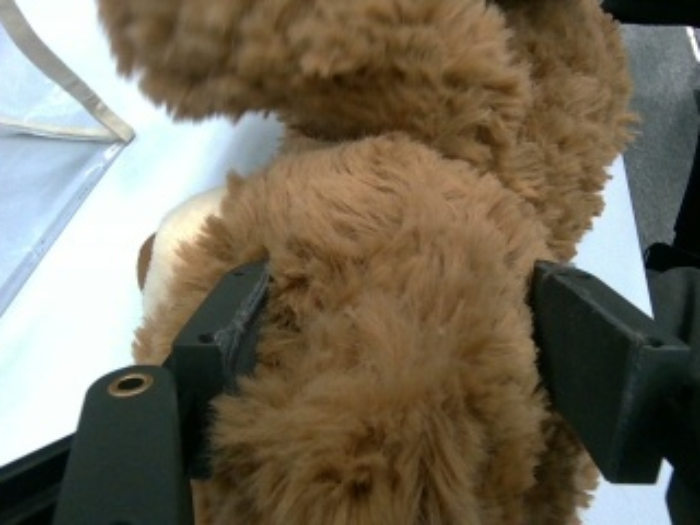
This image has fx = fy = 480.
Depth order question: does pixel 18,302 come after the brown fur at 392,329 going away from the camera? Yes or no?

Yes

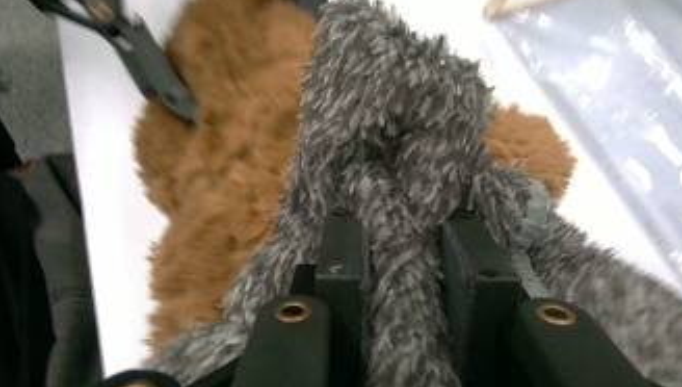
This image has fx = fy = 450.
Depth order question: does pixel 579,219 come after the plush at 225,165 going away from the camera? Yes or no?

Yes

